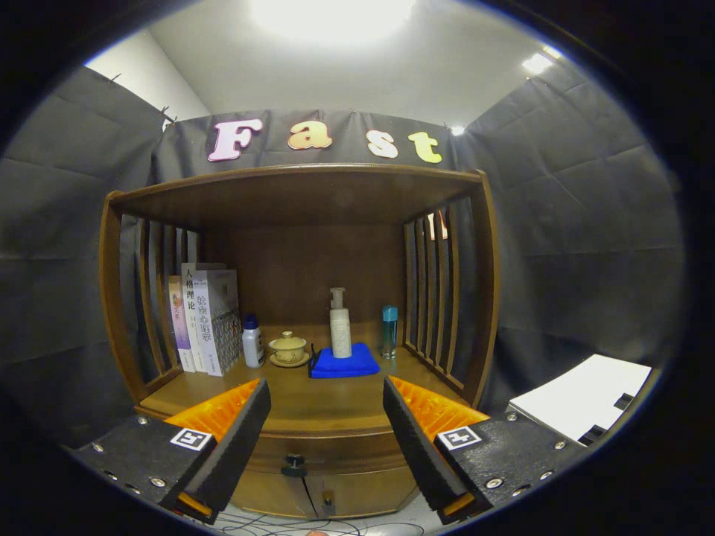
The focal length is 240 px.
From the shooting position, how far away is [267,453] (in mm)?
227

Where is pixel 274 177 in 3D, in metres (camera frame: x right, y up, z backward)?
(-0.093, 0.122, -0.254)

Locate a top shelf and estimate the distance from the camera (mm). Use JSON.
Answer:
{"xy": [303, 186], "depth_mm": 295}

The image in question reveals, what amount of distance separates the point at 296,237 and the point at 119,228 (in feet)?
1.346

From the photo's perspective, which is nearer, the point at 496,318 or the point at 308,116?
the point at 496,318

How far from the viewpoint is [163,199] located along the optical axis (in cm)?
24.5

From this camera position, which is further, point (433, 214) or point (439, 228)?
point (433, 214)

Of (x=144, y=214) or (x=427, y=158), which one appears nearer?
(x=144, y=214)

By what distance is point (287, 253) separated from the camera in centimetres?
57.8

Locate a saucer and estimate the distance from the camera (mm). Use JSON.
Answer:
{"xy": [293, 364], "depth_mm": 462}

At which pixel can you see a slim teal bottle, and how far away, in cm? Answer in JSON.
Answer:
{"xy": [390, 331], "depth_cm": 52.8}

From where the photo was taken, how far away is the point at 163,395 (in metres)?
0.261

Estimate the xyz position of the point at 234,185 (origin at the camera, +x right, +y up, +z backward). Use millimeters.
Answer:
(-148, 120, -258)

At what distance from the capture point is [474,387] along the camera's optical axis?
29.0 centimetres

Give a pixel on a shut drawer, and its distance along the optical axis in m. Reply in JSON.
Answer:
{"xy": [325, 451], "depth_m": 0.238}

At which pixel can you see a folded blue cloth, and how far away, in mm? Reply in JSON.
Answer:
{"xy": [344, 363], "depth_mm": 456}

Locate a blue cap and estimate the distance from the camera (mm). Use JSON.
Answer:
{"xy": [252, 323], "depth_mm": 453}

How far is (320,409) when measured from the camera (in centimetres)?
31.2

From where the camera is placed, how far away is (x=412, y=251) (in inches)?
23.34

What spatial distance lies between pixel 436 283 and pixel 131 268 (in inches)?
40.37

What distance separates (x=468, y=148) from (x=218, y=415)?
165.9 cm

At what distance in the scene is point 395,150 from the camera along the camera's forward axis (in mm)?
1241

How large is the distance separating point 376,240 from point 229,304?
1.310 feet
